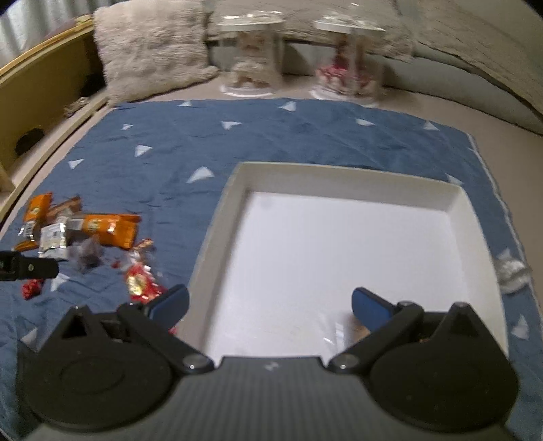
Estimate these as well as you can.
### How far are the point at x=448, y=206 and the point at x=140, y=333 from each other (cm)? Round it.
It's about 40 cm.

### Depth reading at the point at x=251, y=266 (cm)? Round it.
29 cm or so.

### Is the point at x=140, y=333 more in the foreground than the point at x=428, y=126? Reply YES or NO.
YES

### From this vantage point, how far off is the point at x=448, y=206 (cm)? Round it.
I'd estimate 31 cm.

### Give me the depth of the point at x=179, y=330. I need it in cm. Round it.
Its depth is about 20 cm.

